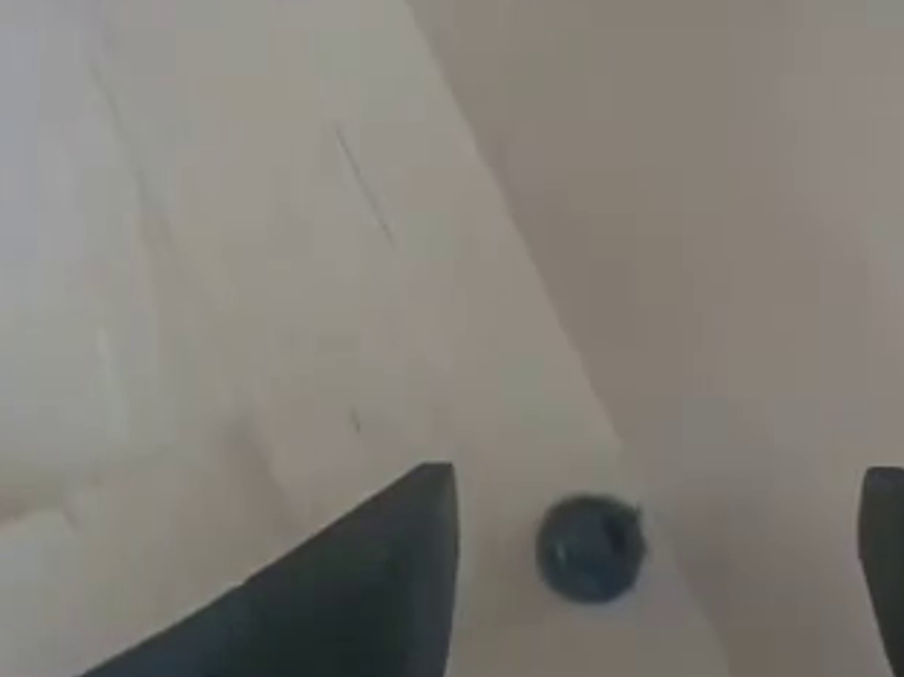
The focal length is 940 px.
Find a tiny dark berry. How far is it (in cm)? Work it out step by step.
Position in the image: (588, 545)
Edges: (536, 548), (646, 548)
Size in pixels = 646 - 536 = 110 px
Real size ~ 1.6 cm
Distance = focal length * real size / size in pixels = 940 * 1.6 / 110 = 13.7 cm
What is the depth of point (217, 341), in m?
0.14
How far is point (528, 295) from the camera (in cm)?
14.4
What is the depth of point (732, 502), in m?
0.14
